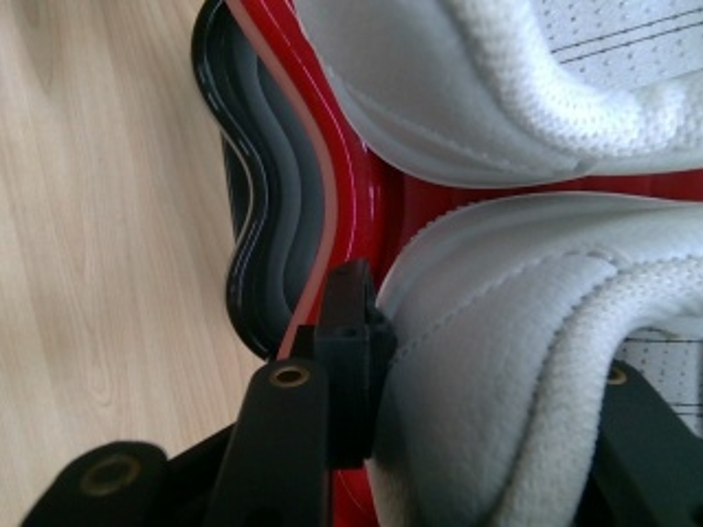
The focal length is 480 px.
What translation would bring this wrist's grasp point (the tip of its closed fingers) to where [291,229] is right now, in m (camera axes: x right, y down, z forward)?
(-0.058, -0.031, 0.240)

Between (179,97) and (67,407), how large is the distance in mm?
282

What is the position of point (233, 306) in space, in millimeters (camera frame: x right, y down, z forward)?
(-84, 31, 349)

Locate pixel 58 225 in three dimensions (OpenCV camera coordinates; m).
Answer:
(-0.237, -0.031, 0.399)

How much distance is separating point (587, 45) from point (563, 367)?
9.7 cm

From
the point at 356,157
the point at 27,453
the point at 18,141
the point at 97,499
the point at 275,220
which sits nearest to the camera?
the point at 97,499

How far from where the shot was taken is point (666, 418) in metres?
0.06

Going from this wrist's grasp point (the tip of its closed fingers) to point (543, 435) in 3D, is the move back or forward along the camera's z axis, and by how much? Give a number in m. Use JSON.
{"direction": "back", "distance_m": 0.052}

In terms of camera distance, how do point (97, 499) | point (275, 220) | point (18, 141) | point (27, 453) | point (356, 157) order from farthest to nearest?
point (27, 453)
point (18, 141)
point (275, 220)
point (356, 157)
point (97, 499)

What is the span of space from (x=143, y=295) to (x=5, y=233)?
112 mm

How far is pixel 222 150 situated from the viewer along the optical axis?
426 mm

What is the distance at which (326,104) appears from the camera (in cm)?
13.9

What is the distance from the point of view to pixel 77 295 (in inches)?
16.16

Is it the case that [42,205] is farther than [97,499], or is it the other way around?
[42,205]

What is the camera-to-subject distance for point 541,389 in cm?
6.3

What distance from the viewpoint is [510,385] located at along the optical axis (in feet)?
0.21

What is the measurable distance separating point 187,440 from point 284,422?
0.44m

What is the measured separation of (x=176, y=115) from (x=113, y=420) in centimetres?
27.3

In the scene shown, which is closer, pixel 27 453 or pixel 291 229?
pixel 291 229

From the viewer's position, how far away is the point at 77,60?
38.7cm

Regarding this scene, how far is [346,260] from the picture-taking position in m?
0.14

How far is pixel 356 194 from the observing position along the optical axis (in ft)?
0.43

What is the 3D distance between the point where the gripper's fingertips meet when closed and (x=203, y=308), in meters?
0.36

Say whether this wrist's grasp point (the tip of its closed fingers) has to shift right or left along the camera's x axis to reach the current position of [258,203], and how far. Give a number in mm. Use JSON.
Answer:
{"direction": "left", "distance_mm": 80}

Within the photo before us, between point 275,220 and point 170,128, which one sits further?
point 170,128

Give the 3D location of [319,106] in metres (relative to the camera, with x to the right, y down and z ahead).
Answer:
(-0.009, -0.046, 0.139)

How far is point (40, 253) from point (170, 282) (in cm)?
10.0
